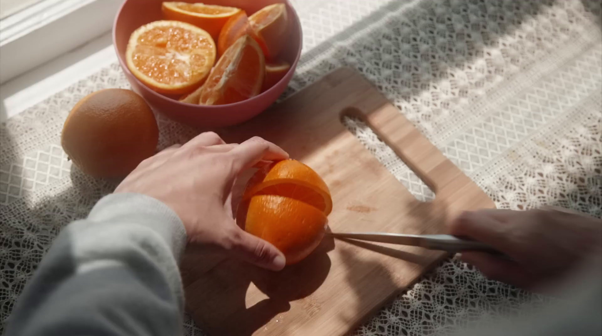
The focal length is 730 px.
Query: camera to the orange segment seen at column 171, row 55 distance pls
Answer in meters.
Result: About 0.633 meters.
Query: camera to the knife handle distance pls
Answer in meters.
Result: About 0.565 meters.
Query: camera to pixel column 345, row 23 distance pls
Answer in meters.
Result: About 0.759 meters.
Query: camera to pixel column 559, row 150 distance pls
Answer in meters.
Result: About 0.675 meters.
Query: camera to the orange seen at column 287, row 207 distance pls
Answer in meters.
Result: About 0.557 meters.
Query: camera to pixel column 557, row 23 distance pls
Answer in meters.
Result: About 0.761 meters.
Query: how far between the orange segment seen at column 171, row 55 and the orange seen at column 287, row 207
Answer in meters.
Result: Roughly 0.180 meters.
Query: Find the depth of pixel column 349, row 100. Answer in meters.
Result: About 0.680 meters from the camera.
